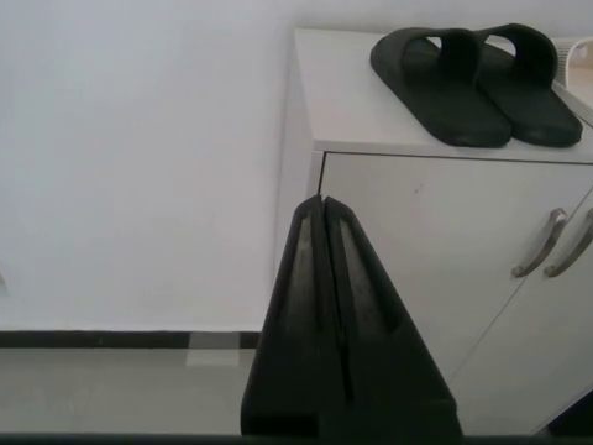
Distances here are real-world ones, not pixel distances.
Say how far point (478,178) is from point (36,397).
~0.936 m

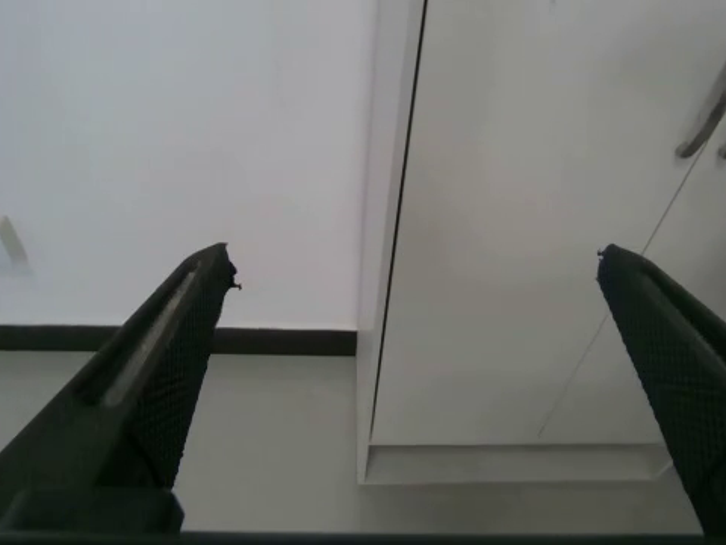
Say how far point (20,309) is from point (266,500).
~0.517 m

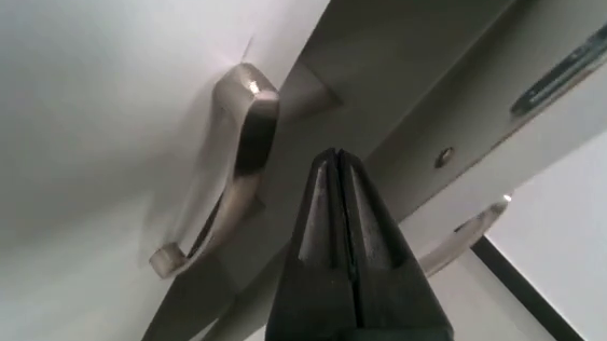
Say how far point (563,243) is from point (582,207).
~0.108 m

